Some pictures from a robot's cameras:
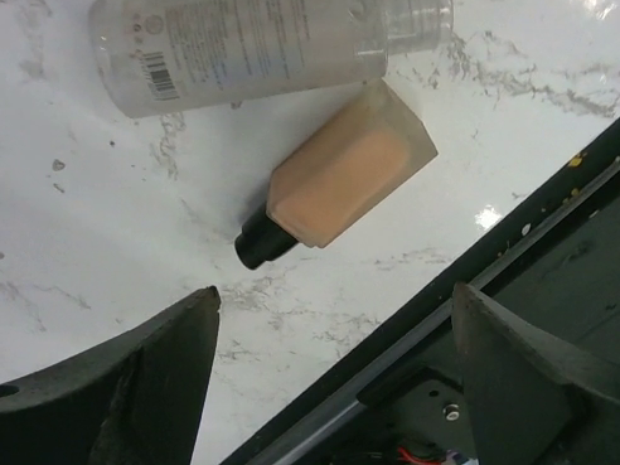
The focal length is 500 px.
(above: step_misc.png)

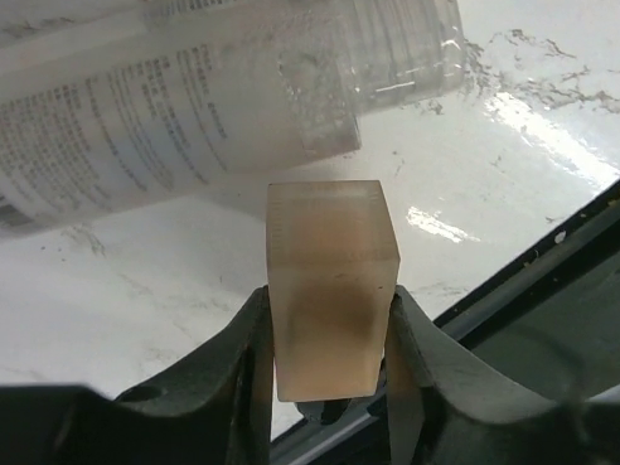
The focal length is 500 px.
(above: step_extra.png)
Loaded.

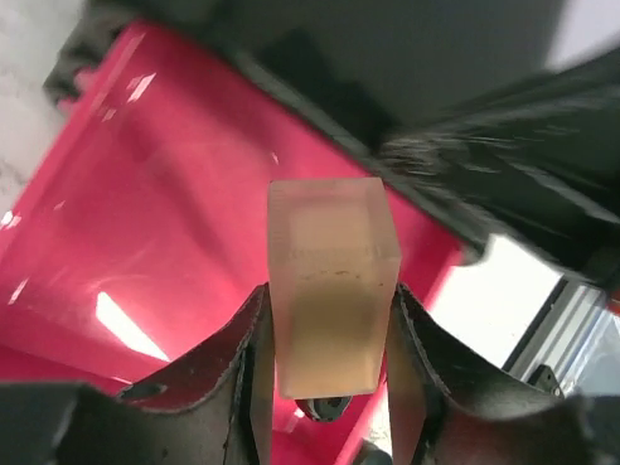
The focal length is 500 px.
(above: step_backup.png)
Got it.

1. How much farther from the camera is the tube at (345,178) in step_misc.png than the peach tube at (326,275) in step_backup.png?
7.3 cm
